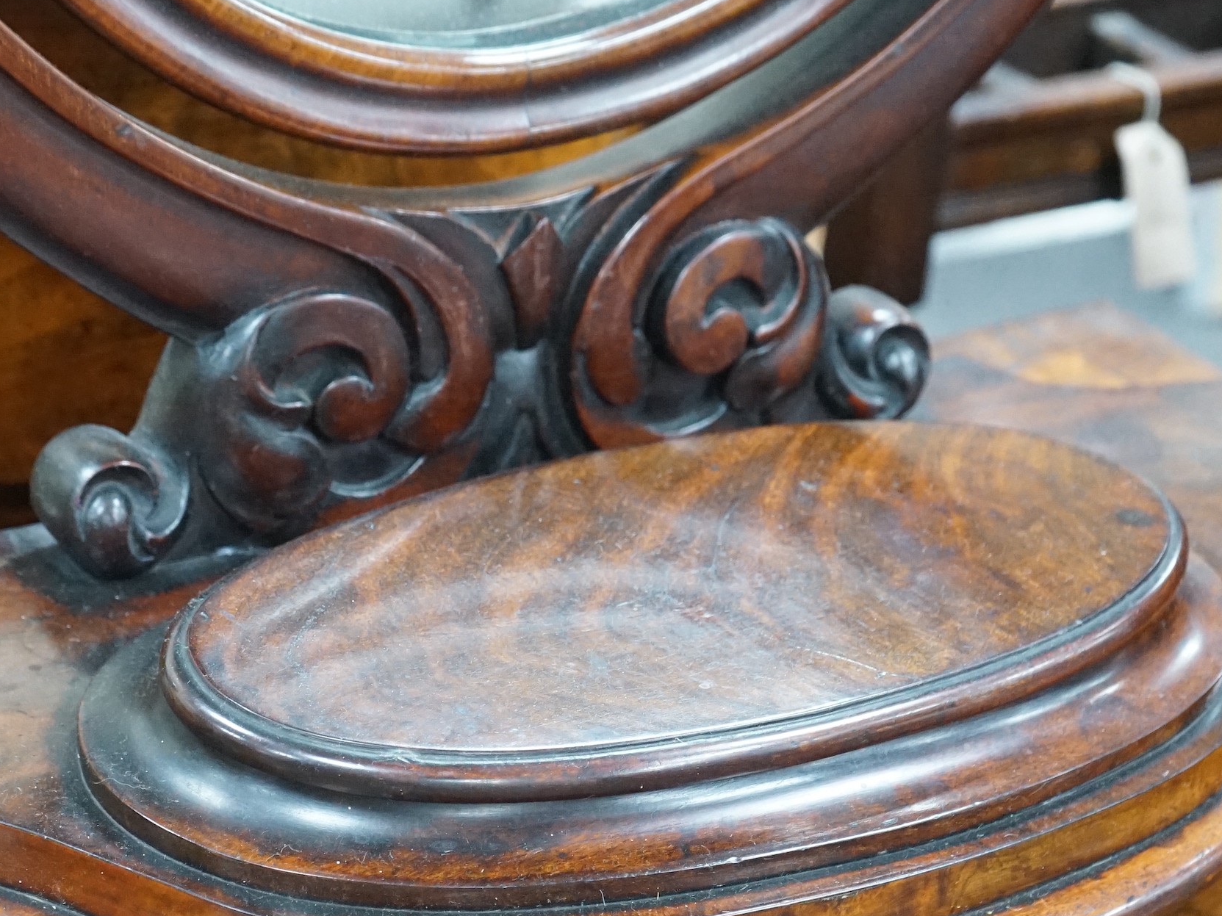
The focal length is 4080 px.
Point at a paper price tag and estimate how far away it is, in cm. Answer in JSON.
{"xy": [1157, 206], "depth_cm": 186.4}
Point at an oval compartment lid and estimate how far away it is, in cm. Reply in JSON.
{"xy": [678, 613], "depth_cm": 123.6}
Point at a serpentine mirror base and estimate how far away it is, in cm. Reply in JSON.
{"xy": [512, 769], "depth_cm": 115.6}
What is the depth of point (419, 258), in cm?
131.7
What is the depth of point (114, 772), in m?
1.20
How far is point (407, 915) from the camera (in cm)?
116.4
